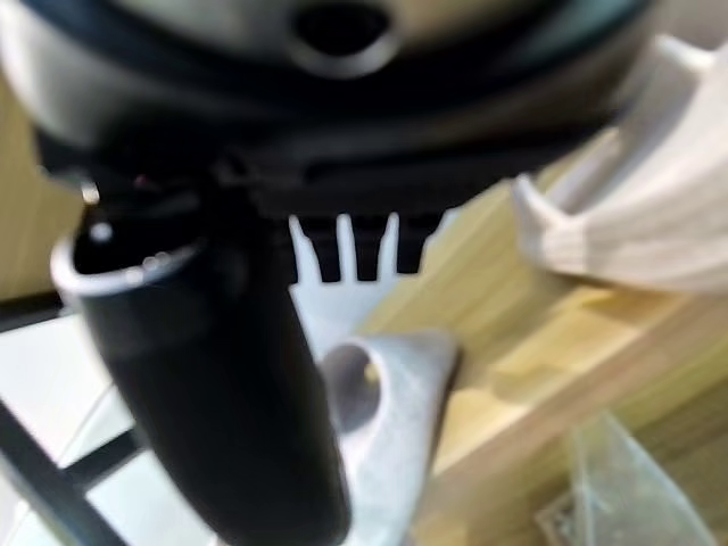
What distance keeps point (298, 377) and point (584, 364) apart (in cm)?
10.9

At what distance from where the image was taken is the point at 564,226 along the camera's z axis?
0.499 ft

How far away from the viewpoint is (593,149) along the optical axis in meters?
0.185

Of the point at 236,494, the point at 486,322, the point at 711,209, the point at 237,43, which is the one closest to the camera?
the point at 237,43

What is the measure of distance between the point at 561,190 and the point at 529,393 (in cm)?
11.6

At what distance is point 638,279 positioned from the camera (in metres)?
0.114

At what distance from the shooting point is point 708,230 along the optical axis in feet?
0.289

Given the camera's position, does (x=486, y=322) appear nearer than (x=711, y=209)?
No

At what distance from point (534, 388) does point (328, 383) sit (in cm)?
13.9

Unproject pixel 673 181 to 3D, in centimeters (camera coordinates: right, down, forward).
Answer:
(8.9, -3.0, 9.8)

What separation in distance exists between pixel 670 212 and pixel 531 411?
3.12 inches

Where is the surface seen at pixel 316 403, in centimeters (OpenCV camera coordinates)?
(-0.9, 2.3, 6.7)

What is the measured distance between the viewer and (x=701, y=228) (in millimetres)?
90

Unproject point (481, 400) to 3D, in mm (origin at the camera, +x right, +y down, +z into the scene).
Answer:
(57, 56, 167)

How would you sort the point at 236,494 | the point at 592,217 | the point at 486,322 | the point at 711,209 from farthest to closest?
the point at 486,322 → the point at 592,217 → the point at 711,209 → the point at 236,494

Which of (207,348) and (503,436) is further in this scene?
(503,436)

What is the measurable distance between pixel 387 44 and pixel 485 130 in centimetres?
1.9

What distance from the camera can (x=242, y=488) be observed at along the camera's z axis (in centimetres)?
6.1

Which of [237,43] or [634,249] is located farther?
[634,249]

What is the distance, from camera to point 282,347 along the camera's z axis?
2.24 inches

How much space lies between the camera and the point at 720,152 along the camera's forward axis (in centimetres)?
9.1

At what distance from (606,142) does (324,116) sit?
193mm

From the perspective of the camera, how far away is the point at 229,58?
4.0 cm
